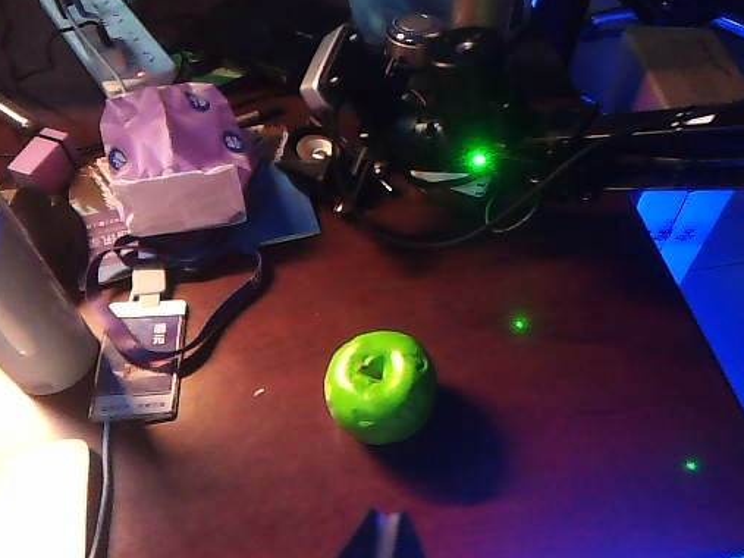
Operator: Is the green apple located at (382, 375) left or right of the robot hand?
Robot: left
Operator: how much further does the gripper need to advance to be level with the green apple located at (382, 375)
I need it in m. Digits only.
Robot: 0.306
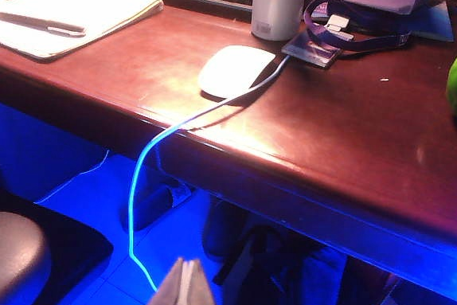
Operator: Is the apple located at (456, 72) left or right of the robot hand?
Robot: right
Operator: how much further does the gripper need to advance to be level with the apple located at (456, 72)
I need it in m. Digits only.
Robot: 0.238
